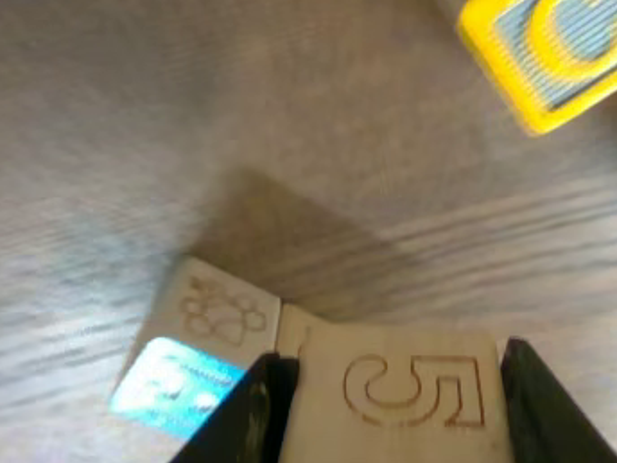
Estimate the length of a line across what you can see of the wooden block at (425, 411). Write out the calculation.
True size: about 2.7 cm
Edge pixels: (291, 411), (504, 411)
Size in the image = 504 - 291 = 213 px
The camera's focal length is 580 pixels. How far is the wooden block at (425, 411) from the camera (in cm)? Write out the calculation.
Depth = focal length * true size / size in the image = 580 * 2.7 / 213 = 7.4 cm
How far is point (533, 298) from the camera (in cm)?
16.6
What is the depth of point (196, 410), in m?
0.140
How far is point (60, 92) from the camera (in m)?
0.134
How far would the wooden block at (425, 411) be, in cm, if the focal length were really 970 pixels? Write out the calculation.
Depth = focal length * true size / size in the image = 970 * 2.7 / 213 = 12.3 cm
